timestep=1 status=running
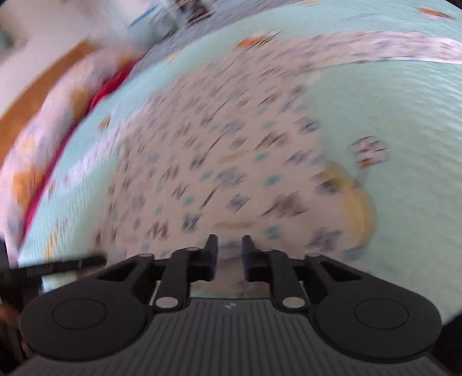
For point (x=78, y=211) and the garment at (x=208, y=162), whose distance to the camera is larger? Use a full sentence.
Looking at point (x=78, y=211) and the garment at (x=208, y=162), the one further back is point (x=78, y=211).
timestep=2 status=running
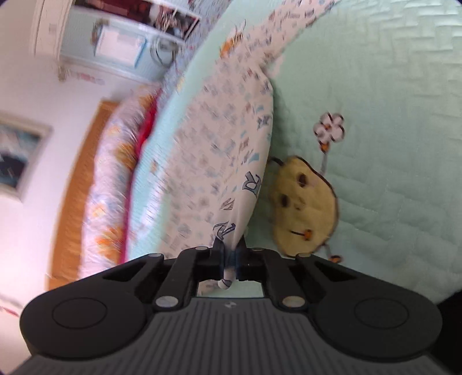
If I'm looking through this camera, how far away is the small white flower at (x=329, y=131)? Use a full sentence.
The picture puts the small white flower at (x=329, y=131) at a depth of 17.4 centimetres.
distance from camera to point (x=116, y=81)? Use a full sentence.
The range from the camera to point (x=116, y=81) is 211.4 centimetres.
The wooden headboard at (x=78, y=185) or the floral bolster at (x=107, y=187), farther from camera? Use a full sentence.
Between the wooden headboard at (x=78, y=185) and the floral bolster at (x=107, y=187), the object deeper in the scene is the wooden headboard.
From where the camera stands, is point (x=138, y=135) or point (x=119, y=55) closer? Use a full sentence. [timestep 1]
Comparing point (x=138, y=135) with point (x=119, y=55), the nearer to the camera is point (x=138, y=135).
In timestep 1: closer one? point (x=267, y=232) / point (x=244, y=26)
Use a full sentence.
For point (x=267, y=232) versus point (x=244, y=26), closer to the camera is point (x=267, y=232).
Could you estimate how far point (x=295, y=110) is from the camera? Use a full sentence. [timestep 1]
The camera is separated from point (x=295, y=110) by 22.6 centimetres.
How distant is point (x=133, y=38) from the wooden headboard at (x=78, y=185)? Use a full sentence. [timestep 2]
The wooden headboard at (x=78, y=185) and point (x=133, y=38) sit about 181.1 centimetres from each other.
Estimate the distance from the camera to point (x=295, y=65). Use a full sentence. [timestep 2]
Measured from the camera, point (x=295, y=65) is 23.3 centimetres away.
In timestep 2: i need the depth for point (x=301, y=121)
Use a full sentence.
From the lens, point (x=301, y=121) is about 20.7 centimetres away.
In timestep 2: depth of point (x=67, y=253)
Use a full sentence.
The estimated depth of point (x=67, y=253) from the camera is 104.9 centimetres.
